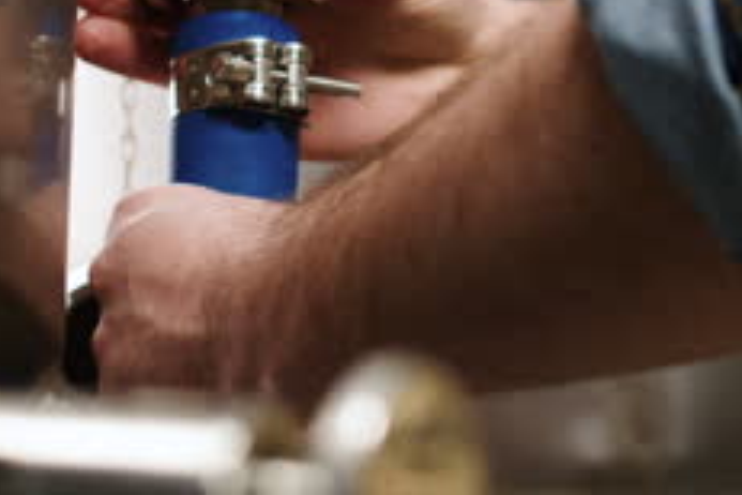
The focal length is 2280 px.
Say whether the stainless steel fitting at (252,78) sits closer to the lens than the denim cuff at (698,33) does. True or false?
False
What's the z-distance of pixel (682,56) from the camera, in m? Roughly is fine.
Approximately 0.69m
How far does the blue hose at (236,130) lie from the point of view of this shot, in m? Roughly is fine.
Approximately 0.93m
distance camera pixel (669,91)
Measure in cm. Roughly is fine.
Approximately 70cm
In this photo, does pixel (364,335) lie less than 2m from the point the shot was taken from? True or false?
True
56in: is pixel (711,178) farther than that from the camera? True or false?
False
